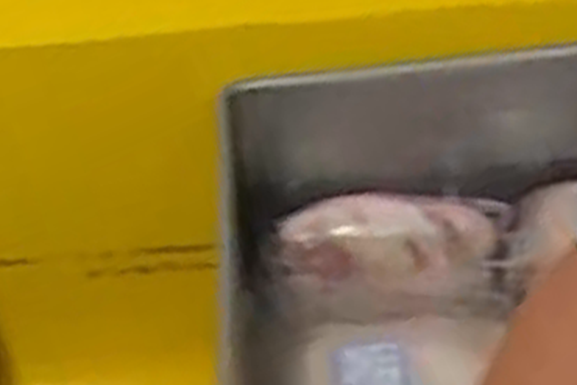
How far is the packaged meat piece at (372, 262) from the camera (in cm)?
148.6
